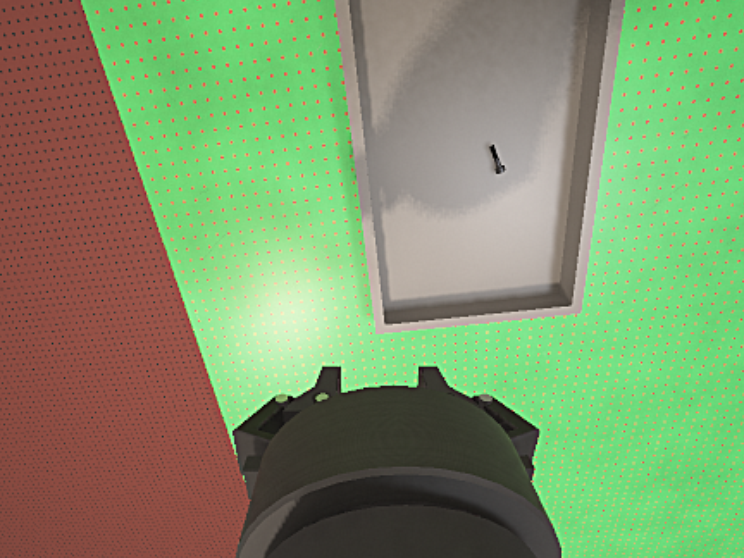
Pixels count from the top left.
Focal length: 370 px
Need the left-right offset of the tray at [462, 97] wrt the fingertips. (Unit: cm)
right 5.1 centimetres
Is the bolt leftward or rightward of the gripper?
right
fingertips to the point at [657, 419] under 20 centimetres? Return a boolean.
false
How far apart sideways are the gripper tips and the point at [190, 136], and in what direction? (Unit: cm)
left 11.2 centimetres
